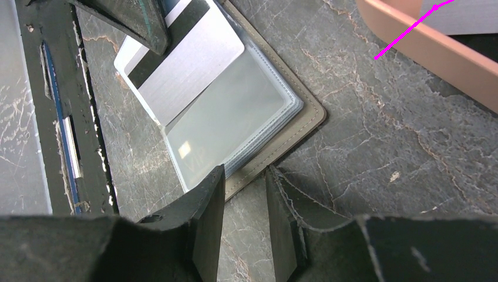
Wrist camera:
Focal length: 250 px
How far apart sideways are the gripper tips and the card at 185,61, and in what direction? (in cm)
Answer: left: 4.0
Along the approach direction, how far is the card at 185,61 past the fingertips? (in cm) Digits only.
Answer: 6.7
